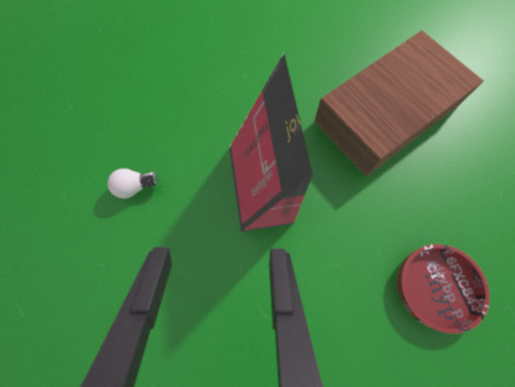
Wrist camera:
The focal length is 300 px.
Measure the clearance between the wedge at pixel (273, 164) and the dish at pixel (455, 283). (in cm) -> 8.4 centimetres.
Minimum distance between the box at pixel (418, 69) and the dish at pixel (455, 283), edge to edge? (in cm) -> 6.7 centimetres.
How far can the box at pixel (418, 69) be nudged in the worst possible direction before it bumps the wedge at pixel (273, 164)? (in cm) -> 3.8 centimetres.
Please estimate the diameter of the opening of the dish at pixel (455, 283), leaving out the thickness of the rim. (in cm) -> 5.4 centimetres.
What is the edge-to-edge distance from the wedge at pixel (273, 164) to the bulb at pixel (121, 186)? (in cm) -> 6.1 centimetres.
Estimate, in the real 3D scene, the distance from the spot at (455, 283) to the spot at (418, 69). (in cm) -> 16.8 centimetres.
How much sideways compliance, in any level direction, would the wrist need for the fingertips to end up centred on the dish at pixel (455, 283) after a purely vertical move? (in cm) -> 14.3 centimetres.
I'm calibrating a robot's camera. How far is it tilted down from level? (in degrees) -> 71°.
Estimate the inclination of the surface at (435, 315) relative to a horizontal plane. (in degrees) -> 0°.
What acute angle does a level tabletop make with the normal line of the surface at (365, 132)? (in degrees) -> 90°.
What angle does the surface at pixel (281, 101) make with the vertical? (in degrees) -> 23°.
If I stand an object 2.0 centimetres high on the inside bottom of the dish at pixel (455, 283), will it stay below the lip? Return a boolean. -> False
